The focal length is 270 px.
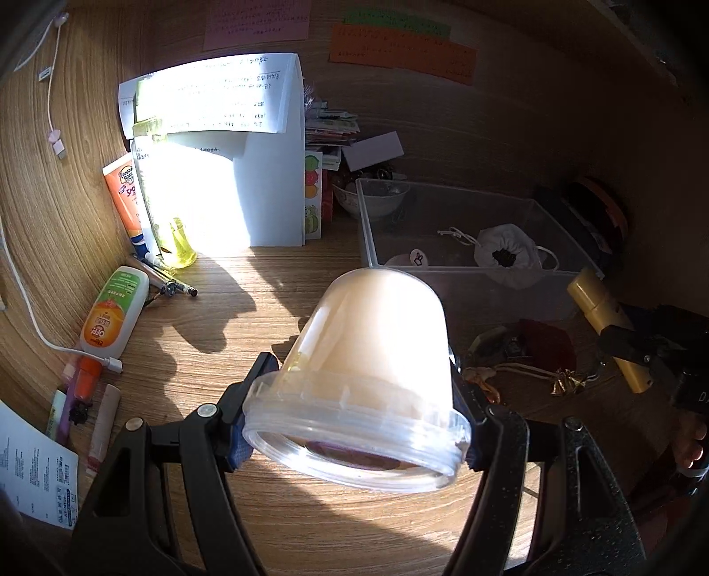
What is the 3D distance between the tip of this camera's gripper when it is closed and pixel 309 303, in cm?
13.1

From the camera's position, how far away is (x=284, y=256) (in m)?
0.300

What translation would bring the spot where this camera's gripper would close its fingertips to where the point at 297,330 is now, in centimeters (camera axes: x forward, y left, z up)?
(10.2, 4.7, -0.2)

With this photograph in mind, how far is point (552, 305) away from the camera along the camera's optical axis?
0.751ft

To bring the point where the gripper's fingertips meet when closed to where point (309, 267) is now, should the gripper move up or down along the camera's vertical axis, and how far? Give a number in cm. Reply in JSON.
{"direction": "up", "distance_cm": 5.8}

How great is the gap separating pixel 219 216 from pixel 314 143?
0.134 m

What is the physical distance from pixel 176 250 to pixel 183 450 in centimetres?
27.2

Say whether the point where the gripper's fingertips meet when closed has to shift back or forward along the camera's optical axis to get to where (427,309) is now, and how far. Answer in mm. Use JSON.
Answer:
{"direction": "back", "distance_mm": 26}

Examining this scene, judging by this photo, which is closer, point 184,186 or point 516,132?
point 184,186

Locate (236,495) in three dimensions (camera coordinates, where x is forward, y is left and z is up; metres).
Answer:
(0.127, 0.075, -0.136)

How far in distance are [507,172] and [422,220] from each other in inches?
8.78

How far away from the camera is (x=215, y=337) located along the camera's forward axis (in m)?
0.217

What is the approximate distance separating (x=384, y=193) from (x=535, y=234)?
0.234 m

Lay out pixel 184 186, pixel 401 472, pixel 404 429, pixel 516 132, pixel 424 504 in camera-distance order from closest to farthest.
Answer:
pixel 404 429, pixel 401 472, pixel 424 504, pixel 184 186, pixel 516 132

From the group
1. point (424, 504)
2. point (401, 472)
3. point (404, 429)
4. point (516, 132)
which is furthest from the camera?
point (516, 132)

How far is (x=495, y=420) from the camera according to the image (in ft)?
0.227

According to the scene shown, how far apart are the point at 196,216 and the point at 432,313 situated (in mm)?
285

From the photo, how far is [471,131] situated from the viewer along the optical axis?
0.339 meters

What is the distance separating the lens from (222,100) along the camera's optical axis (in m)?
0.164

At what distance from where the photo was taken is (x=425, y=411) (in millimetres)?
66

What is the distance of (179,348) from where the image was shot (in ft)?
0.666

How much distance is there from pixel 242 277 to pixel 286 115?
0.555 feet

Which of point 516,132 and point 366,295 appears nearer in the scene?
point 366,295

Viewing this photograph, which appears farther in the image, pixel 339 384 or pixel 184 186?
pixel 184 186

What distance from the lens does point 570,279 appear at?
0.655 ft

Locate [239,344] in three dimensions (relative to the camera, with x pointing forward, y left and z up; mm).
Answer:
(215, 96, -48)

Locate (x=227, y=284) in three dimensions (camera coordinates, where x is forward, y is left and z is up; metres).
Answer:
(0.264, 0.130, 0.005)
